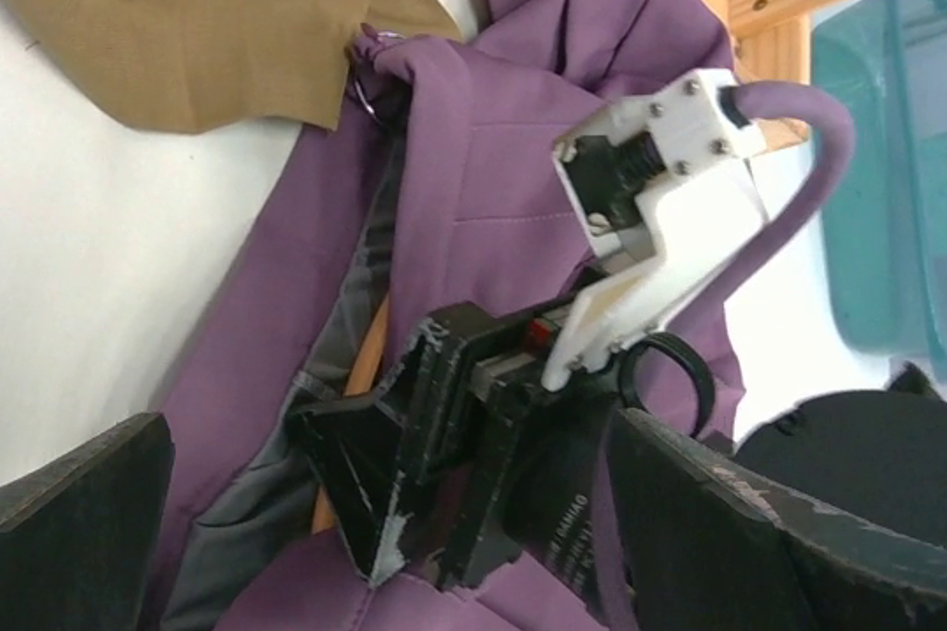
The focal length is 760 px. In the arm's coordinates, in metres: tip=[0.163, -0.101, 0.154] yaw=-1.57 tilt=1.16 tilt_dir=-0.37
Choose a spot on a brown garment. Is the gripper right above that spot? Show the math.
Brown garment: at (192, 7)
Spot straight below the gripper: (119, 436)
Offset right in the image ~ 0.010 m
Offset up in the image ~ 0.151 m
Image right, in the arm's axes = (cos(yaw), sin(yaw)) = (cos(-1.57), sin(-1.57)) = (0.001, -1.000)
Image up, in the arm's axes = (-sin(yaw), cos(yaw)) = (1.000, 0.001)
Move = offset right * image right + offset up * image up = 0.010 * (0.001, -1.000) + 0.151 * (1.000, 0.001) = (0.151, -0.010) m
Goal = tip + move = (0.163, -0.101) + (0.151, -0.010) = (0.314, -0.111) m
Length of the move = sqrt(0.151**2 + (-0.010)**2) = 0.151 m
Lined up (within 0.02 m)? 0.151 >= 0.02, so no
